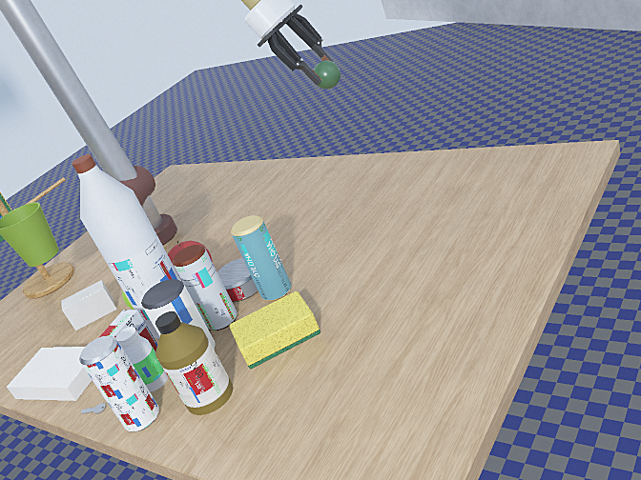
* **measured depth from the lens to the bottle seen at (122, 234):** 0.98 m
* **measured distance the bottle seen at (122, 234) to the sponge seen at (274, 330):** 0.27 m
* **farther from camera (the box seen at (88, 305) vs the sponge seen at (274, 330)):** the box
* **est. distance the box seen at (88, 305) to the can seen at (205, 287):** 0.31 m
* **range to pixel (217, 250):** 1.27 m
